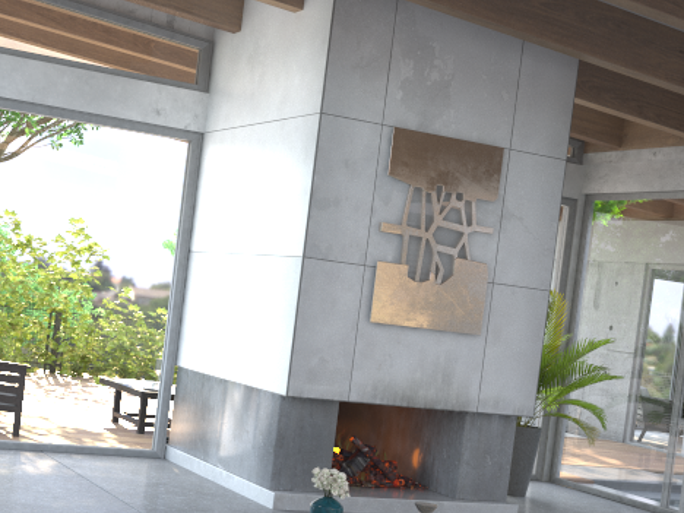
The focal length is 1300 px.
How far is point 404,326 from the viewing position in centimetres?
908

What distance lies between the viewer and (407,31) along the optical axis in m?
9.03

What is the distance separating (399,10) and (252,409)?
295 cm

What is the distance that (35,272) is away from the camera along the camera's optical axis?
32.9 ft

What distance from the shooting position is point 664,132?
1144cm

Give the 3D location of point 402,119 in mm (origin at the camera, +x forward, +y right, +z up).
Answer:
(9028, 414, 940)

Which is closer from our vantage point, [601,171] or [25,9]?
[25,9]

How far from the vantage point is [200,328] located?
33.3 ft

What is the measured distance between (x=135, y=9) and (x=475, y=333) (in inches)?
148

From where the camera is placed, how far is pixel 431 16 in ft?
29.9

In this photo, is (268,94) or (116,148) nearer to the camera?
(268,94)

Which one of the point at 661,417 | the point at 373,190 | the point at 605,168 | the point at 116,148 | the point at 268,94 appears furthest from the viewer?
the point at 605,168

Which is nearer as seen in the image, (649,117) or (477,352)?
(477,352)

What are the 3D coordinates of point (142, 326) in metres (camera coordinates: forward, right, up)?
(10.43, -1.62, -0.57)

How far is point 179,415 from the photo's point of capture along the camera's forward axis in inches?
410

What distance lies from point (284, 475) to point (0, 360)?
8.49ft

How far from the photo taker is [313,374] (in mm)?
8758

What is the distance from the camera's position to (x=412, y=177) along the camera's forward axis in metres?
9.03

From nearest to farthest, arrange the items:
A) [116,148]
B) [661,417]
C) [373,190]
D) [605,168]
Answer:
1. [373,190]
2. [116,148]
3. [661,417]
4. [605,168]

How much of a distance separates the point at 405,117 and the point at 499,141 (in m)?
0.79

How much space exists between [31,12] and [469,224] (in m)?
3.74

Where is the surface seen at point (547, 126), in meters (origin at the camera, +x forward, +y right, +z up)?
(9.60, 1.49, 0.94)

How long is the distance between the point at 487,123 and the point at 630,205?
295cm
